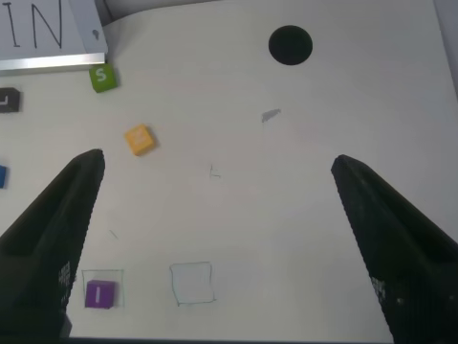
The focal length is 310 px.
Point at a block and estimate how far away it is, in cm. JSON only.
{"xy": [103, 80], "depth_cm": 40.6}
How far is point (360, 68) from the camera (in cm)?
40.8
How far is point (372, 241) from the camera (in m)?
0.099
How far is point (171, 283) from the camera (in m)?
0.378
